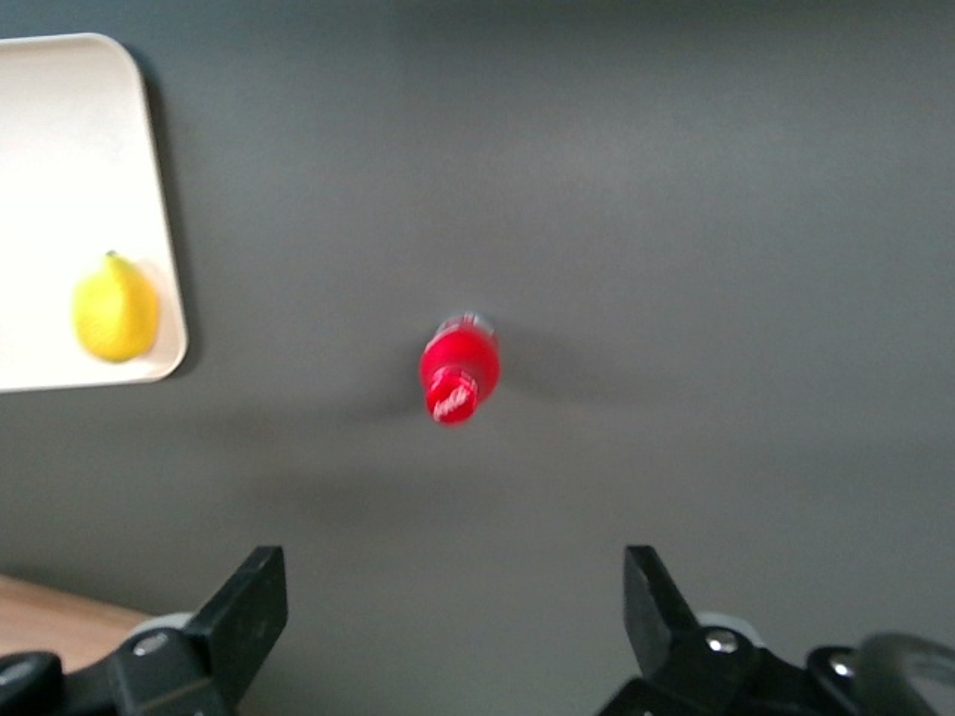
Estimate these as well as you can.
Q: Which direction, right or left, is a sideways-moving arm going if it passes over the bottle @ <458, 369> before the lemon?
A: left
Q: From the camera's view, which way should the gripper move to get away from the lemon: right or left?
A: right
